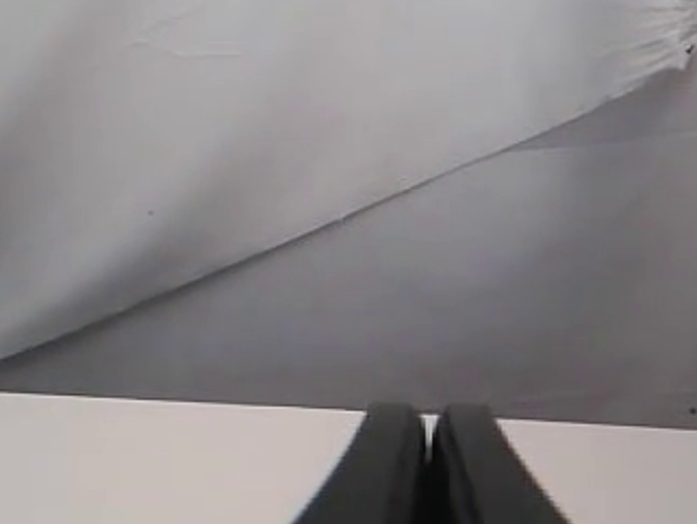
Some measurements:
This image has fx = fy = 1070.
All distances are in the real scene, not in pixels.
The point at 31,401 and the point at 641,46: distance? Reply in plain English.
~48 centimetres
In this picture, how far from the camera is the point at 20,320? Reply in plain English.
85 centimetres, roughly.
depth of the point at 14,22
Reply in plain English.
Depth: 77 centimetres.
Which one is farther, camera-wise: the point at 641,46 or the point at 61,518? Reply in plain English.
The point at 641,46 lies farther out.
